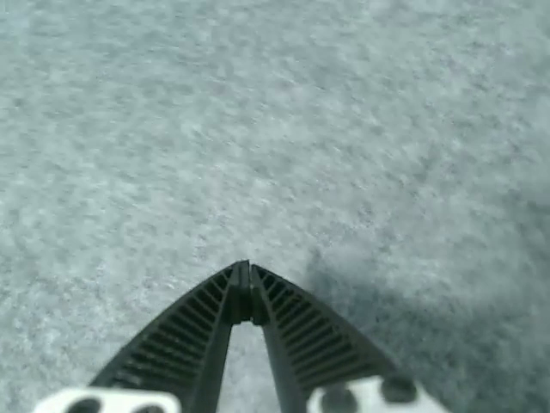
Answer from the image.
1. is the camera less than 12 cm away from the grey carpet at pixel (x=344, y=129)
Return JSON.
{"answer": false}
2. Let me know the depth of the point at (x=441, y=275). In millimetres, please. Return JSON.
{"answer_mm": 149}
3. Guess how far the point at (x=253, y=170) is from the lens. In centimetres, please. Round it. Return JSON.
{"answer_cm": 18}
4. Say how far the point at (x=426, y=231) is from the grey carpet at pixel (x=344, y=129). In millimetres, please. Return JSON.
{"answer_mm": 58}
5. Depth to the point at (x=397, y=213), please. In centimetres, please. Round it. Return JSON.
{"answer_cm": 16}
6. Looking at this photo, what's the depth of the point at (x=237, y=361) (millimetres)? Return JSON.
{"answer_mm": 153}
